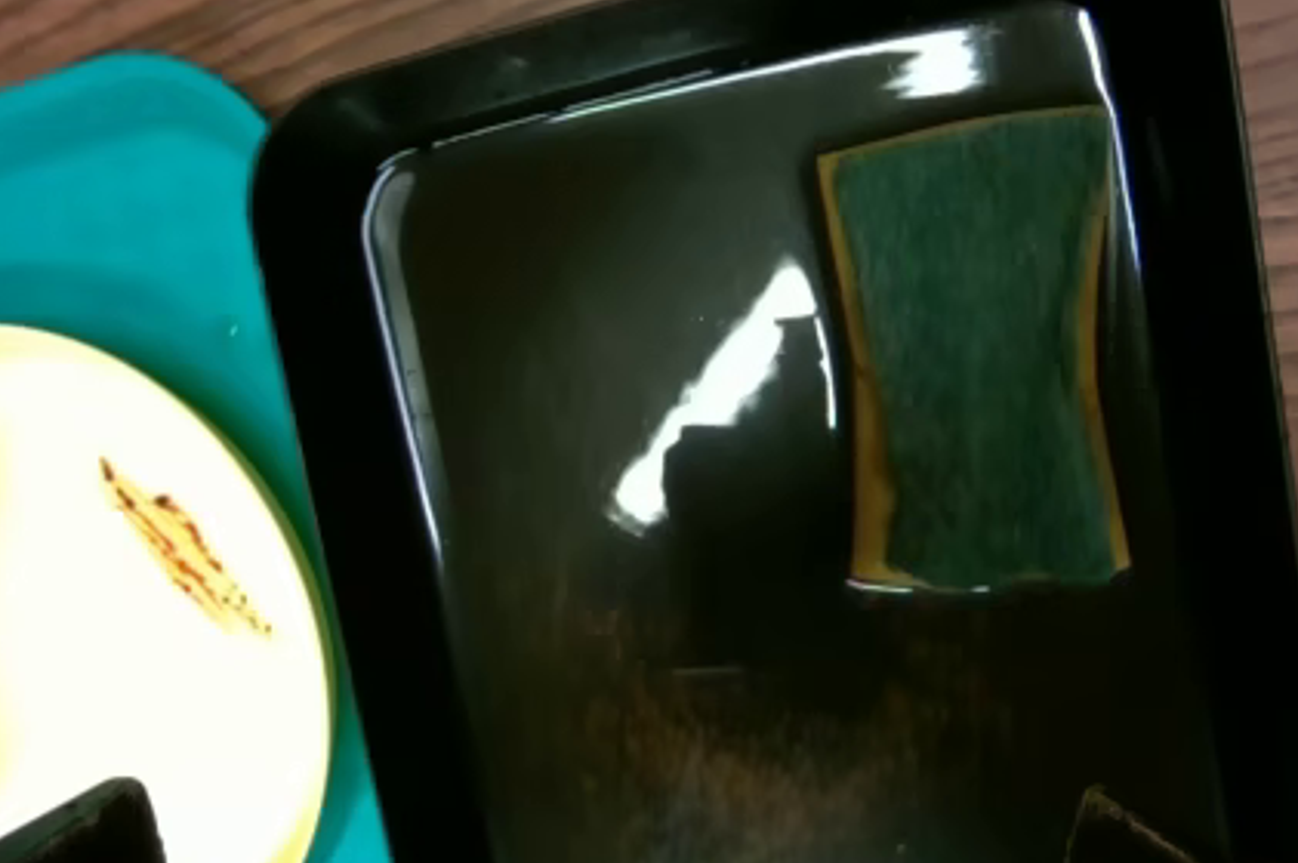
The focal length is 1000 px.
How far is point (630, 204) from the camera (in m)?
0.23
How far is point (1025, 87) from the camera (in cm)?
20.7
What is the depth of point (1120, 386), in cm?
20.9
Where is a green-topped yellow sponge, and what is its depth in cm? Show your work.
Location: (972, 352)
Edge pixels: (963, 124), (991, 591)
Size in the image = sqrt((991 - 963)^2 + (591 - 124)^2) = 468 px
Actual size ≈ 9.3 cm
Depth = focal length * actual size / size in the image = 1000 * 9.3 / 468 = 19.9 cm
